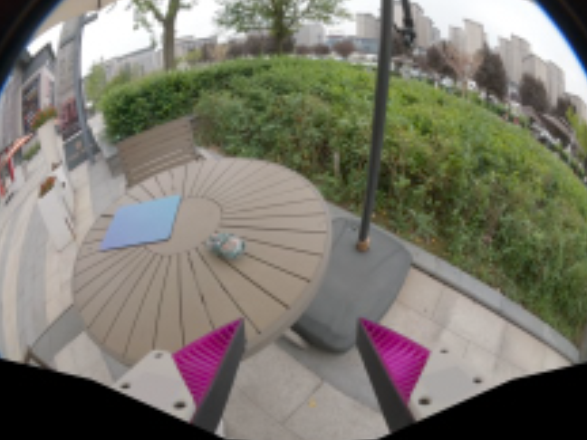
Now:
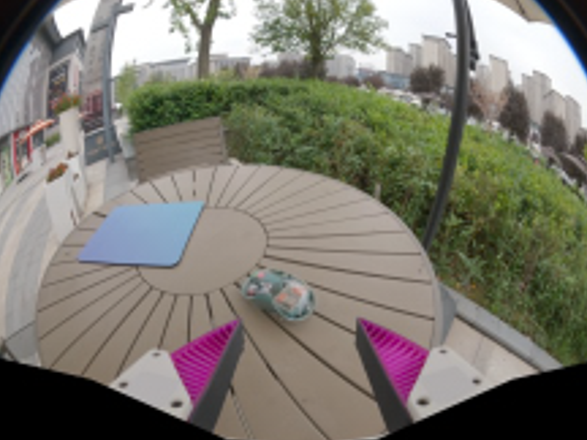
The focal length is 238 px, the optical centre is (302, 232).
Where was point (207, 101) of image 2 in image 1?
[176, 91]
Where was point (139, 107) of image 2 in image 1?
[113, 109]
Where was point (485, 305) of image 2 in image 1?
[444, 257]
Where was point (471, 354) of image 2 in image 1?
[432, 302]
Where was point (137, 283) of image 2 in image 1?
[145, 255]
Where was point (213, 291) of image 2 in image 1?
[191, 250]
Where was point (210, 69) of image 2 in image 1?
[177, 54]
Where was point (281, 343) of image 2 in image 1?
[227, 271]
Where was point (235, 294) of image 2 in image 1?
[203, 249]
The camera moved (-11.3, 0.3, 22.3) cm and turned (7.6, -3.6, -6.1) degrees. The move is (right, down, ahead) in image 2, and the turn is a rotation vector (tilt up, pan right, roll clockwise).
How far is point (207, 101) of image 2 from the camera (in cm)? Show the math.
In image 1: (176, 91)
Lens distortion: too large to triangulate
Depth ~ 302.5 cm
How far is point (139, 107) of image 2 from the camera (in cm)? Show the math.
In image 1: (113, 109)
Lens distortion: too large to triangulate
Depth ~ 236.5 cm
